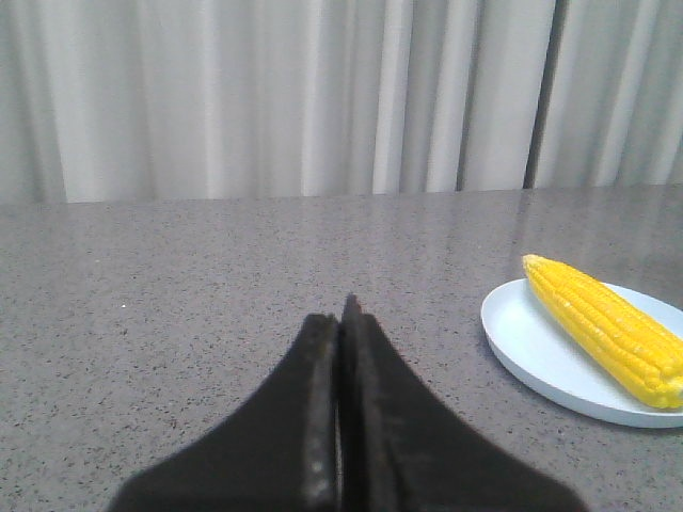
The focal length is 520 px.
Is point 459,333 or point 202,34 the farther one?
point 202,34

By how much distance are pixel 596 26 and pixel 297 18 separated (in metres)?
0.422

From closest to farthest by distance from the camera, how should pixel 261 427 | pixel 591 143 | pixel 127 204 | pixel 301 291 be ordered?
pixel 261 427 → pixel 301 291 → pixel 127 204 → pixel 591 143

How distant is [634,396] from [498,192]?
0.465 meters

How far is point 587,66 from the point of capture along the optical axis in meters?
0.775

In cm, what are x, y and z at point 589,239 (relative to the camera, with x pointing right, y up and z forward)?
(30.1, -0.9, 64.1)

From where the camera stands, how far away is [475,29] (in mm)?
719

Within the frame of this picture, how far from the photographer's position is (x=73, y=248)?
0.572 metres

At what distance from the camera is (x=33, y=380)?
1.215 feet

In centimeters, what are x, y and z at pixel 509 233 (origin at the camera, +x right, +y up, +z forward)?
(20.8, -0.1, 65.2)

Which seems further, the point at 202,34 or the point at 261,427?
the point at 202,34

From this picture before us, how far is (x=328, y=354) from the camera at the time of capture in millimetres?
98

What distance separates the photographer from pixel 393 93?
72.0cm

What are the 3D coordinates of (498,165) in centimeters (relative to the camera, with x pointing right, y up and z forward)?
(24.2, 10.3, 81.3)

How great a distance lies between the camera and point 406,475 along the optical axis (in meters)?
0.062

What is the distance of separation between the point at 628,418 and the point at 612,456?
3.1 centimetres

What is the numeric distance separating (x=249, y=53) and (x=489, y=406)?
525 mm

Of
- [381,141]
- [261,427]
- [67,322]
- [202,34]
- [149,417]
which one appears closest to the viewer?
[261,427]

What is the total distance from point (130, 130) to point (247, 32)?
19.7cm

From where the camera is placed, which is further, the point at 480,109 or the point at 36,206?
the point at 480,109

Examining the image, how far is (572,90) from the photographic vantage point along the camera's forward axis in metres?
0.787

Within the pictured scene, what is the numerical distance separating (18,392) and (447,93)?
61.4 cm

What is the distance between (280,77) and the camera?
2.295 ft
